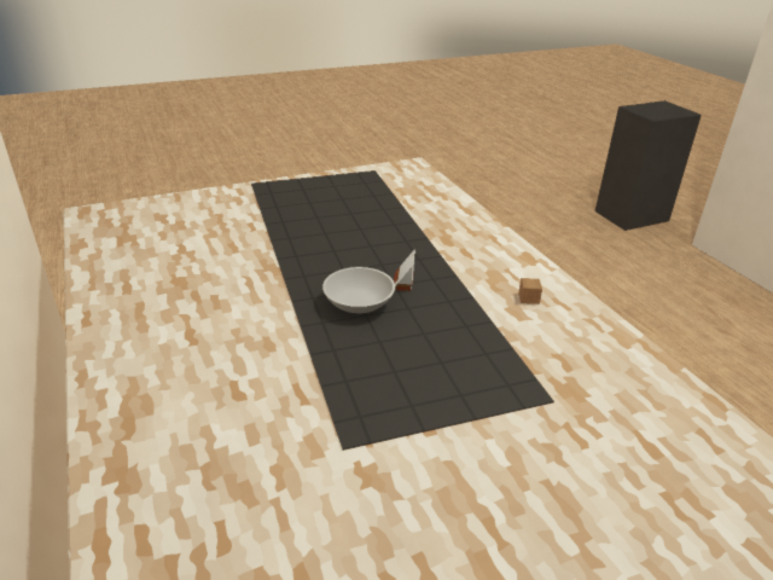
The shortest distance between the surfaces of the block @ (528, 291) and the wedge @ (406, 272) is 0.153 metres.
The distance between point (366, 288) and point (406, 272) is 0.061 metres.
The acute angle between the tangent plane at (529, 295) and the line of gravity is 1°.
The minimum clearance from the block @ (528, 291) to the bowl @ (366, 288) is 0.178 metres.
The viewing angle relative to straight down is 57°.
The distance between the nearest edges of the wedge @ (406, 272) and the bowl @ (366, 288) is 0.020 metres.
